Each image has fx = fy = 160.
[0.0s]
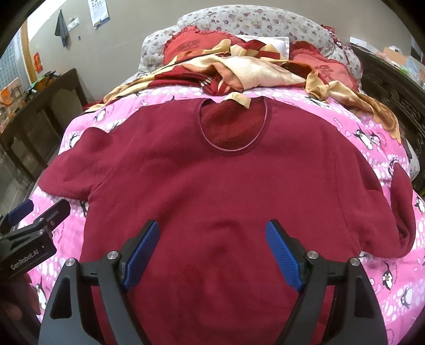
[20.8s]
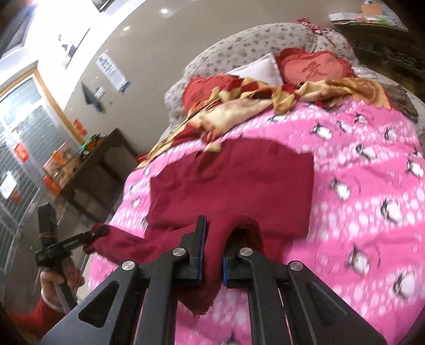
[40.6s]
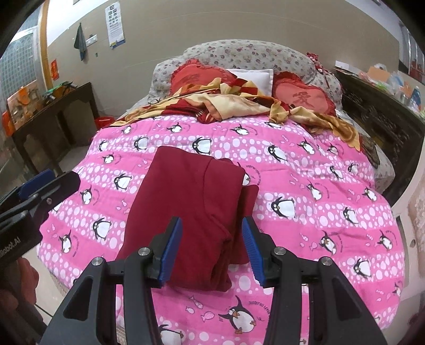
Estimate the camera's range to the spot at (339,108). 33.0 in
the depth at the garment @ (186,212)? 9.9 in
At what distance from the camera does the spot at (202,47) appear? 32.3 in
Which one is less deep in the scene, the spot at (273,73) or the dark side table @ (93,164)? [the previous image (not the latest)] The spot at (273,73)
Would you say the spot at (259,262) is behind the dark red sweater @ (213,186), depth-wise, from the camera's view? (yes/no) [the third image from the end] No
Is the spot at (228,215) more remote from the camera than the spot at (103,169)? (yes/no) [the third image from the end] No
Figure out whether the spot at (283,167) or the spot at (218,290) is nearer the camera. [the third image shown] The spot at (218,290)
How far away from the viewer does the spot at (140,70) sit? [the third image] 45.3 in
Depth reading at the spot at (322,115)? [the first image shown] 9.1 in
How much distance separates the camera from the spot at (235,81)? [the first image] 10.5 in
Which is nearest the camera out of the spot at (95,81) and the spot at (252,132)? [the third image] The spot at (252,132)
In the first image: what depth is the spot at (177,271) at 5.7 in
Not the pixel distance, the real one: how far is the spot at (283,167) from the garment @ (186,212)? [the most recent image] 9.6 in
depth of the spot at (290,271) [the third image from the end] 2.8 in
